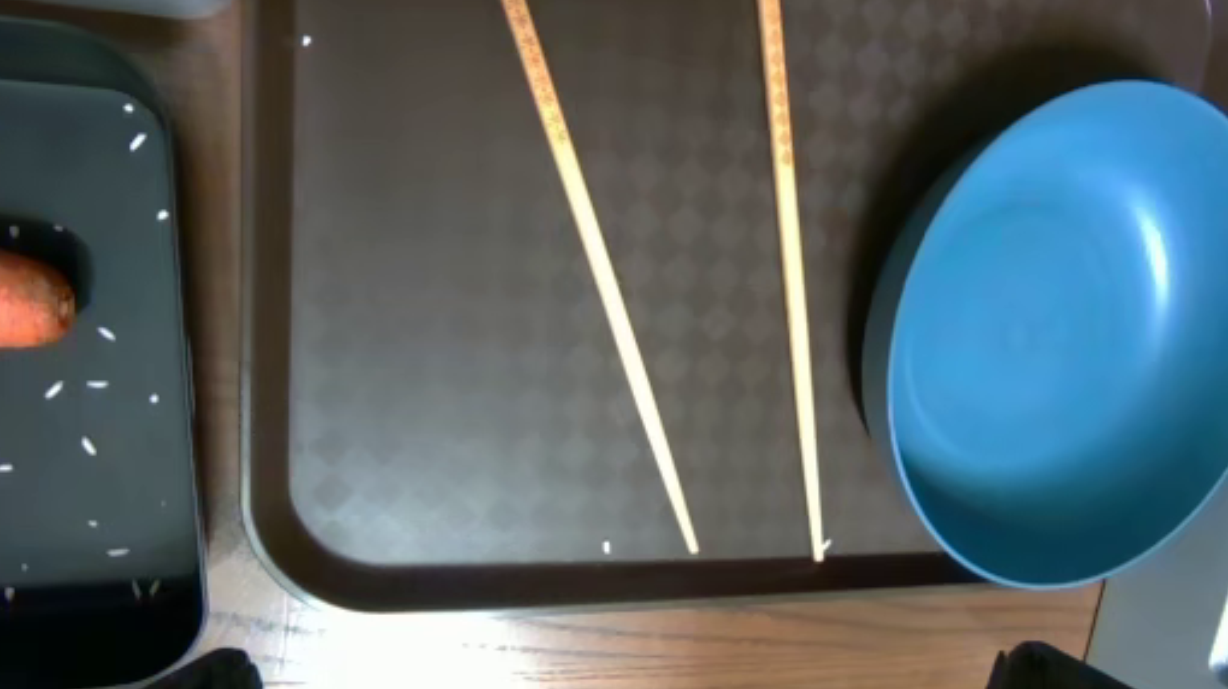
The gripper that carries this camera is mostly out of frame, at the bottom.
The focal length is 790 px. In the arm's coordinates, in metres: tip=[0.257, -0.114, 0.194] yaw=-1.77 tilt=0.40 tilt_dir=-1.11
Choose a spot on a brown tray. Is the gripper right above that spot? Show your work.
Brown tray: pixel (449, 466)
Where the gripper would land: (442, 391)
Error right in the picture ≈ 0.002 m
Error up in the picture ≈ -0.028 m
Picture right, in the arm's axes = (cos(yaw), sin(yaw)) = (cos(-1.77), sin(-1.77)) = (-0.198, -0.980)
Picture up, in the arm's axes = (-sin(yaw), cos(yaw)) = (0.980, -0.198)
Move = error right × picture right + error up × picture up = 0.002 × (-0.198, -0.980) + (-0.028) × (0.980, -0.198) = (-0.028, 0.004) m
Target = tip + move = (0.257, -0.114) + (-0.028, 0.004) = (0.229, -0.110) m
Distance to move = √((-0.028)² + 0.004²) = 0.028 m
Lined up (within 0.02 m)? 0.028 ≥ 0.02, so no
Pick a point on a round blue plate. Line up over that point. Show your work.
Round blue plate: pixel (1084, 350)
Where the gripper would land: (442, 391)
Error right in the picture ≈ 0.292 m
Error up in the picture ≈ 0.006 m
Picture right, in the arm's axes = (cos(yaw), sin(yaw)) = (cos(-1.77), sin(-1.77)) = (-0.198, -0.980)
Picture up, in the arm's axes = (-sin(yaw), cos(yaw)) = (0.980, -0.198)
Move = error right × picture right + error up × picture up = 0.292 × (-0.198, -0.980) + 0.006 × (0.980, -0.198) = (-0.052, -0.287) m
Target = tip + move = (0.257, -0.114) + (-0.052, -0.287) = (0.205, -0.401) m
Distance to move = √((-0.052)² + (-0.287)²) = 0.292 m
Lined up already (within 0.02 m)? 0.292 ≥ 0.02, so no
